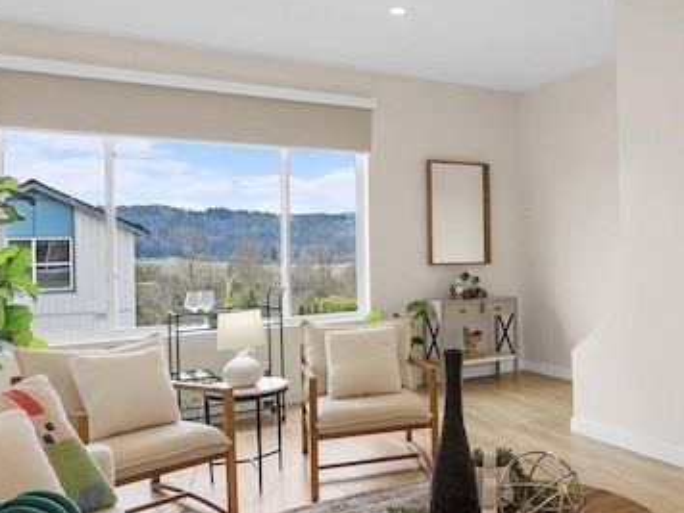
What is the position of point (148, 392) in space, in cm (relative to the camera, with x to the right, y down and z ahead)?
(-87, 63, 327)

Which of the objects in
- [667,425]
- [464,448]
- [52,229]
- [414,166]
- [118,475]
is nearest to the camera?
[464,448]

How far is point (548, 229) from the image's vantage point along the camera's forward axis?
6.38 metres

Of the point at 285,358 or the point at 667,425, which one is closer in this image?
the point at 667,425

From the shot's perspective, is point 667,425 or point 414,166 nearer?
point 667,425

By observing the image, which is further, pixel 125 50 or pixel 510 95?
pixel 510 95

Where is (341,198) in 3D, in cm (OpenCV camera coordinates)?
(1, -50, 612)

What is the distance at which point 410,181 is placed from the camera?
20.4 feet

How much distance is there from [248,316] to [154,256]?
1829 mm

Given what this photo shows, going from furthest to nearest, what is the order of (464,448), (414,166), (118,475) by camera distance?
1. (414,166)
2. (118,475)
3. (464,448)

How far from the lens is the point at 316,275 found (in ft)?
19.7

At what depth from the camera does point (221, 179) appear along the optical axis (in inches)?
226

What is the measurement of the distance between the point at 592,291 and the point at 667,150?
2.37 m

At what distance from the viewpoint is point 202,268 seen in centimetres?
567

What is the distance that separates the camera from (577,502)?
78.2 inches

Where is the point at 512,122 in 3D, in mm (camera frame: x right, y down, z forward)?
(1693, -1331, 6726)

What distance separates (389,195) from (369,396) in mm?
2710

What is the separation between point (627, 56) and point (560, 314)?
289cm

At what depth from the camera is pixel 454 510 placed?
1.74 m

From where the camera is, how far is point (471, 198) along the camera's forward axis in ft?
21.3

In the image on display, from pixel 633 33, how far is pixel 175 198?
3534mm

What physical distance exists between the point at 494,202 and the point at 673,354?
10.5 ft

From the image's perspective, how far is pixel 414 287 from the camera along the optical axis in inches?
245
